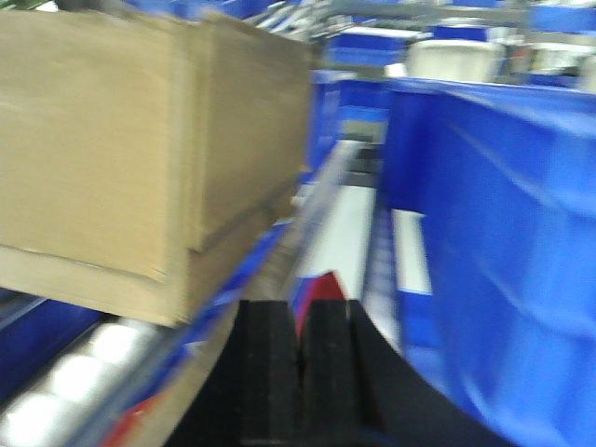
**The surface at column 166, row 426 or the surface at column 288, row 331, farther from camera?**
the surface at column 166, row 426

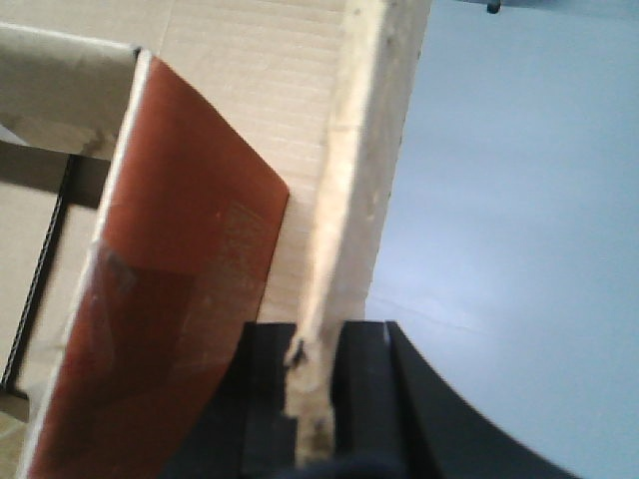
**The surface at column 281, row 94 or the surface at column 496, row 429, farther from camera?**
the surface at column 281, row 94

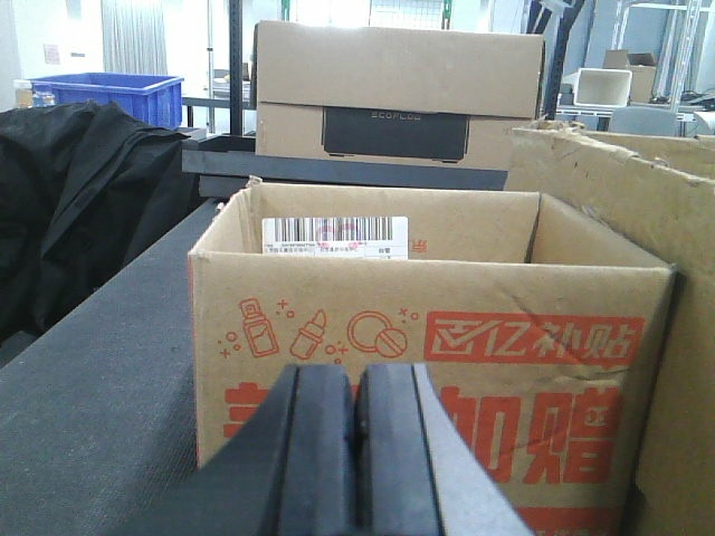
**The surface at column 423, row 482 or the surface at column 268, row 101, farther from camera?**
the surface at column 268, row 101

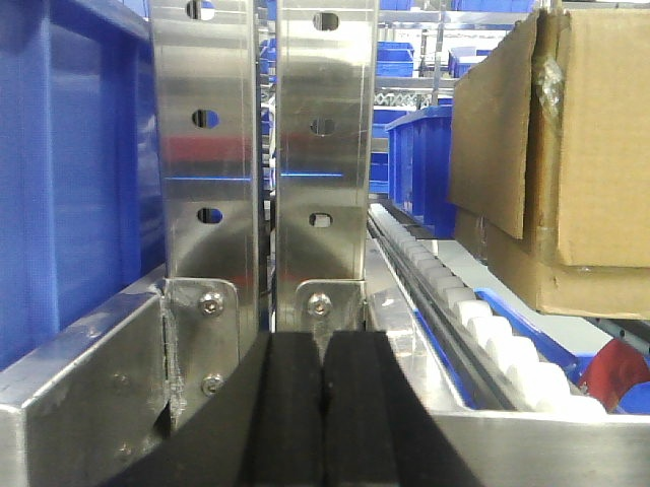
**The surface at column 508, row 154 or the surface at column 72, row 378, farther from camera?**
the surface at column 508, row 154

